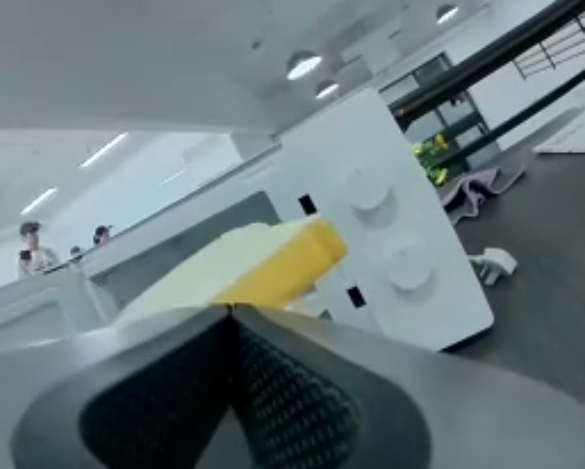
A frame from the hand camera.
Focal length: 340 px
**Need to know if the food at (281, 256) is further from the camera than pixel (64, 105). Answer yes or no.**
No

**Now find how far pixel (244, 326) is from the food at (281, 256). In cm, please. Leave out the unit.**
7.5

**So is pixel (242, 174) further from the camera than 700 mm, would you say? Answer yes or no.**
No

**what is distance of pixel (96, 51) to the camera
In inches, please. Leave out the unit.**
94.9

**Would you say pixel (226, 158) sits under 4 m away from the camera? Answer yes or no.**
No

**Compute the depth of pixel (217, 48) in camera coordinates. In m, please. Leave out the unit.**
4.038

